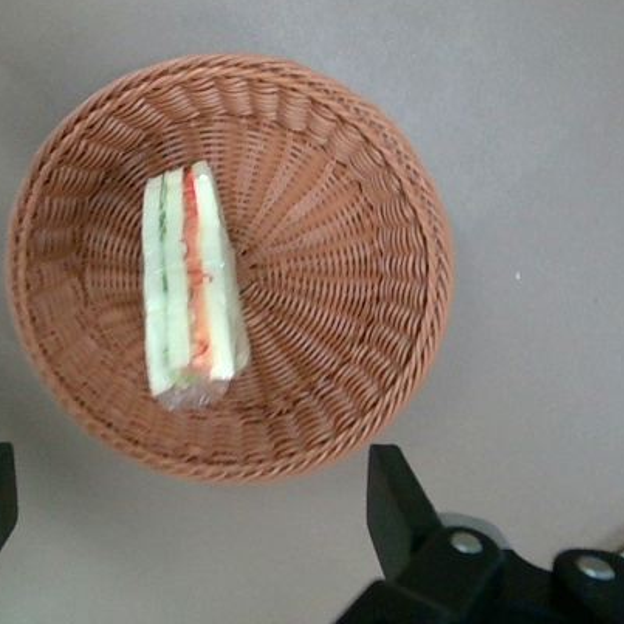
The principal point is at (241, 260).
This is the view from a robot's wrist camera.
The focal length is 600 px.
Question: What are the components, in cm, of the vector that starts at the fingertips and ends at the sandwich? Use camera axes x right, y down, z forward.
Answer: (-1.6, -3.9, 18.9)

